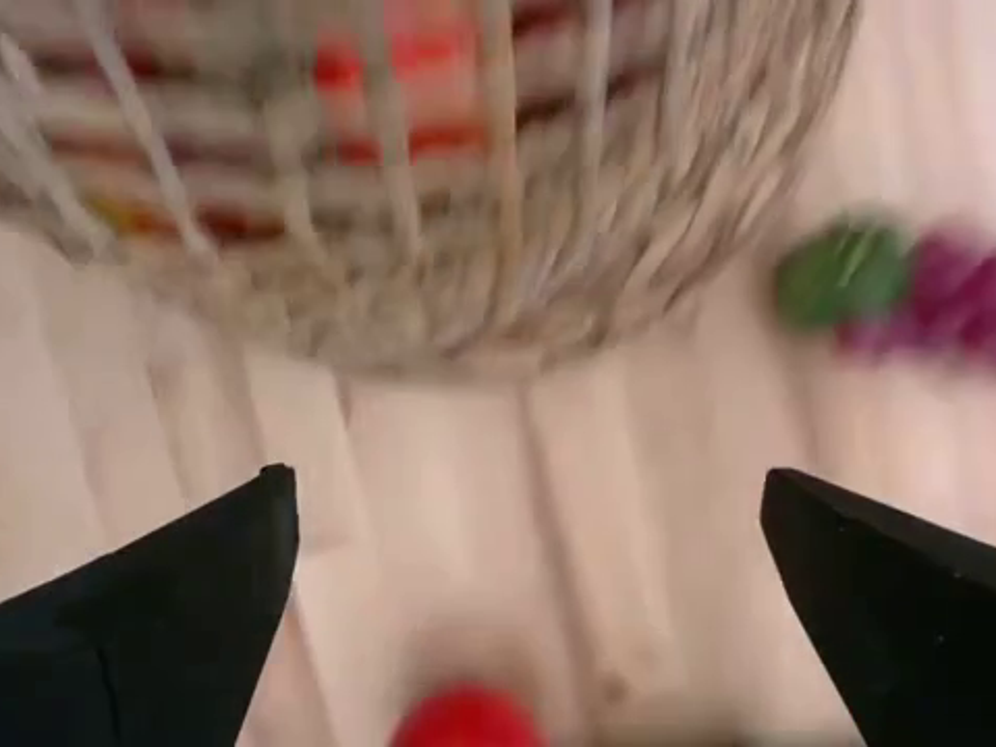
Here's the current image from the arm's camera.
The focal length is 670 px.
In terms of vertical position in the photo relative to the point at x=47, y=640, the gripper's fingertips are further up.
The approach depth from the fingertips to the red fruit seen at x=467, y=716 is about 14.7 cm.
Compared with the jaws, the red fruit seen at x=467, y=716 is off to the left.
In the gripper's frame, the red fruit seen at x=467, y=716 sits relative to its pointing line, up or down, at 21.1 cm down.
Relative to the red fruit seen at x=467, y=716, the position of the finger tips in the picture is higher.
